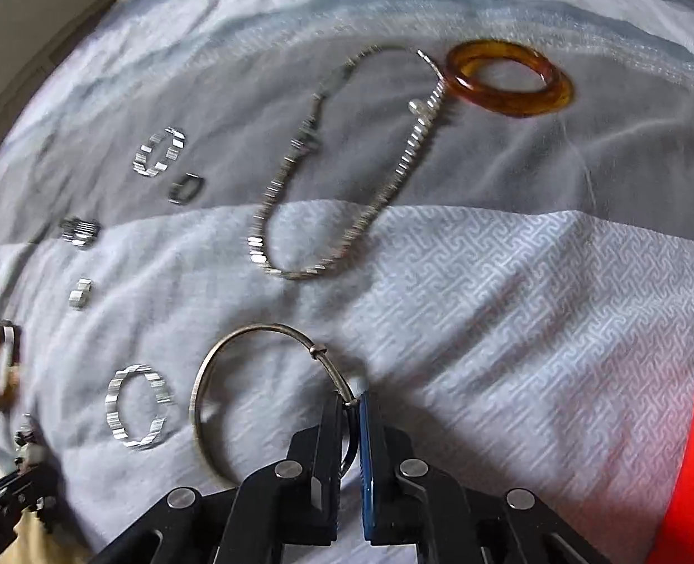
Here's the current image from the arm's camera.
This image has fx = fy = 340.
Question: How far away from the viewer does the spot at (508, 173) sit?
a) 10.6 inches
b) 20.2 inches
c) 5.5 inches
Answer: c

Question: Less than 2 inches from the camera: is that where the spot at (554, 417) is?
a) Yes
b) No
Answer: b

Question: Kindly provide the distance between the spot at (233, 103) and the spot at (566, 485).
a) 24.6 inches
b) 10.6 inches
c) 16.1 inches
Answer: b

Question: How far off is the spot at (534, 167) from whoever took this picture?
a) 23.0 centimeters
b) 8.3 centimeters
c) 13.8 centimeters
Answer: c

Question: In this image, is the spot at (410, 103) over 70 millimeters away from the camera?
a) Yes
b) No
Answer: a

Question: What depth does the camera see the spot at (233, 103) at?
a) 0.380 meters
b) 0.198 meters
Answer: b

